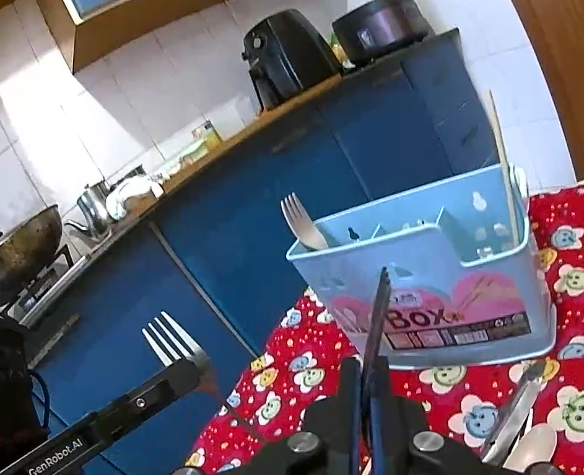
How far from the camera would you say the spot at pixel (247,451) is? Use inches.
Close to 13.1 inches.
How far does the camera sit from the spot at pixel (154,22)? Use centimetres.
Around 108.2 centimetres.
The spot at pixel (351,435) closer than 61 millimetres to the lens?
No.
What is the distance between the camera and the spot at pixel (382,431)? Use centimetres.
Estimated at 7.8 centimetres.
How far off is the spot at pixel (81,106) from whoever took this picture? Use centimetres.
Looks like 103.1 centimetres.
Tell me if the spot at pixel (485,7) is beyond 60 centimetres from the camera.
Yes.
